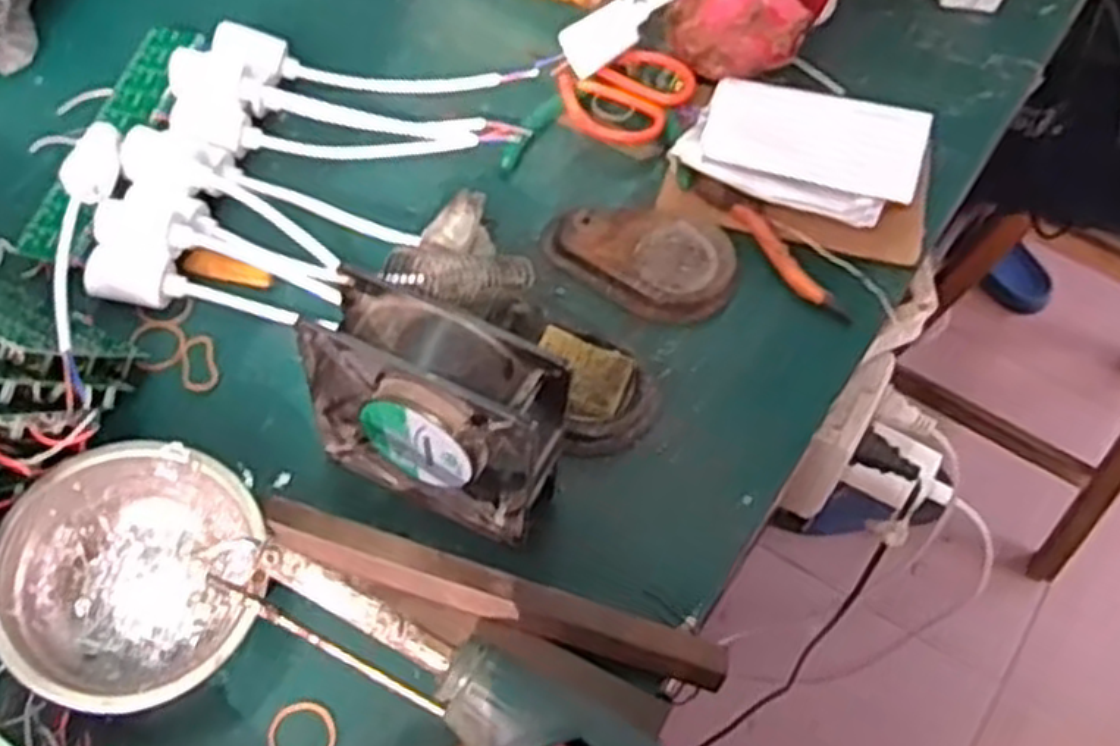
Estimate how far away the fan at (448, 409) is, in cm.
48.9
